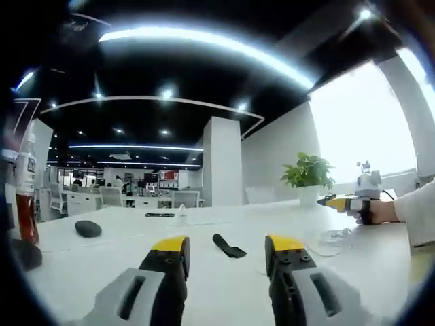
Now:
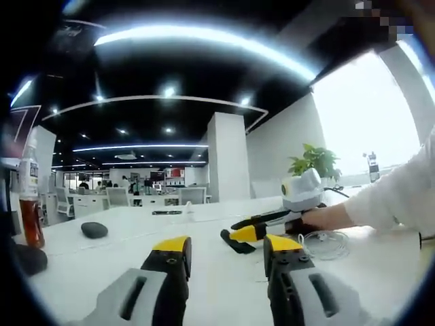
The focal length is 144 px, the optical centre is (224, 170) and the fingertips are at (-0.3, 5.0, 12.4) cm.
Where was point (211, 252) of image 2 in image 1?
[204, 255]
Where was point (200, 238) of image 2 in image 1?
[194, 242]
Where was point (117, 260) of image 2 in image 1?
[112, 260]
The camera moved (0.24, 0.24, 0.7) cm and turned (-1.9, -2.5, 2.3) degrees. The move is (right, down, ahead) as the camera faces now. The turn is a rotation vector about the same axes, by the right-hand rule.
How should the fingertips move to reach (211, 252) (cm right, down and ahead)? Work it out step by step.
Same point in image 1: (204, 255)
Lens distortion: too large to triangulate
Depth by eye ≈ 22.6 cm
Right of the camera ≈ -2.3 cm
Down from the camera ≈ 14.4 cm
Offset = (right, down, depth) - fingertips = (-2.3, 14.4, 22.6) - (-0.3, 5.0, 12.4) = (-2.0, 9.4, 10.2) cm
Between the fingers? no
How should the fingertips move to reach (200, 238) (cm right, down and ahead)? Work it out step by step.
Same point in image 1: (194, 242)
Lens distortion: small
With the camera's turn undone = (194, 242) rotated by (1.9, 2.5, -2.3) degrees = (204, 237)
Shift in x = 204 - 200 = 4 px, too small to triangulate
Depth by eye ≈ 30.1 cm
Right of the camera ≈ -5.3 cm
Down from the camera ≈ 15.5 cm
Offset = (right, down, depth) - fingertips = (-5.3, 15.5, 30.1) - (-0.3, 5.0, 12.4) = (-5.0, 10.5, 17.7) cm
Between the fingers? no
